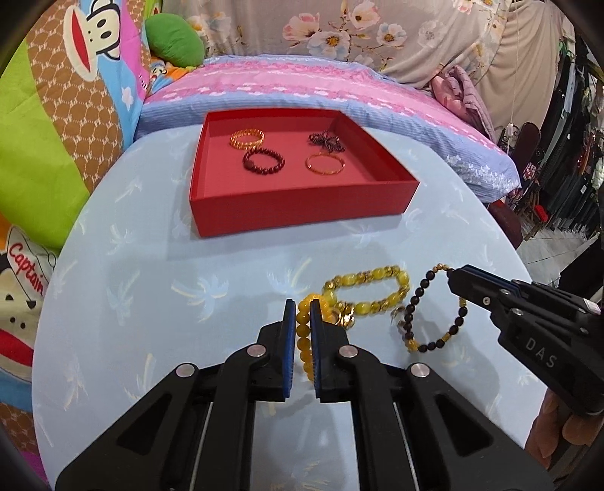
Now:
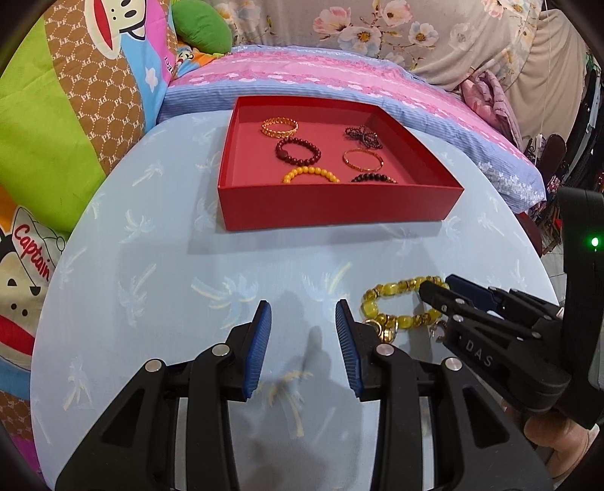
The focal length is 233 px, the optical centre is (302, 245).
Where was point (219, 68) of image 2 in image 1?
[191, 82]
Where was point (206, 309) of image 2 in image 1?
[185, 307]
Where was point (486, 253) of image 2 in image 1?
[450, 242]
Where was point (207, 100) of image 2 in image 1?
[180, 115]
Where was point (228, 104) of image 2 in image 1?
[199, 118]
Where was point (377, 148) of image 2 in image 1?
[339, 151]
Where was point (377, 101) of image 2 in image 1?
[342, 105]
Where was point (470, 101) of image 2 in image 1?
[441, 96]
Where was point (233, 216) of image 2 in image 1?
[205, 224]
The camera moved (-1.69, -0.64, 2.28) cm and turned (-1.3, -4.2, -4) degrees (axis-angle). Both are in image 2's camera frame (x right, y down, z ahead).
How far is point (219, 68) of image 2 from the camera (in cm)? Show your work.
Match in image 1: (191, 82)
Lens distortion: too large to triangulate
Estimated depth ≈ 48.9 cm
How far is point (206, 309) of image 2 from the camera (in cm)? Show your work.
Match in image 1: (185, 307)
Lens distortion: too large to triangulate
Estimated depth ≈ 15.2 cm
